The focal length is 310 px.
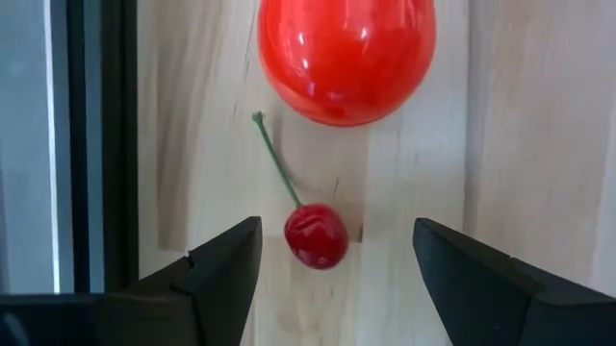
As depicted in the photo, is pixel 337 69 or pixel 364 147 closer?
pixel 337 69

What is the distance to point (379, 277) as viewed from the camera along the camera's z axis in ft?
0.416

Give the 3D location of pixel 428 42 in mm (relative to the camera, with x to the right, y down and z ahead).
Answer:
(33, -38, 87)

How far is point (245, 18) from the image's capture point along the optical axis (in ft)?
0.406

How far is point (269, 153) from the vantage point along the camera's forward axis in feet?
0.417

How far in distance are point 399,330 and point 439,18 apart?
12.4 centimetres

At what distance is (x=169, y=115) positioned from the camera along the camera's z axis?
13.0cm

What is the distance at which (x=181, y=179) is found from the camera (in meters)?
0.132

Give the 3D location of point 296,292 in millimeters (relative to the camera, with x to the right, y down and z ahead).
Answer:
(-6, 49, 131)

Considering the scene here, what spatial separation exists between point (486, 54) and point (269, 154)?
3.61 inches

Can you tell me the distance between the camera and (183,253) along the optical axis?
13.4 centimetres

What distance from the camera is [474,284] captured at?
0.074 metres

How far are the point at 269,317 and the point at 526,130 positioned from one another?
0.128m

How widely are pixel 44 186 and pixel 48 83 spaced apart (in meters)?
0.045

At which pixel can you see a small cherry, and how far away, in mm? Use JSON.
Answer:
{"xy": [316, 236], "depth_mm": 110}

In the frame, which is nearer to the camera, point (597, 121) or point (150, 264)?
point (597, 121)

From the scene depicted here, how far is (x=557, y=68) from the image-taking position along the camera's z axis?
11.4 centimetres
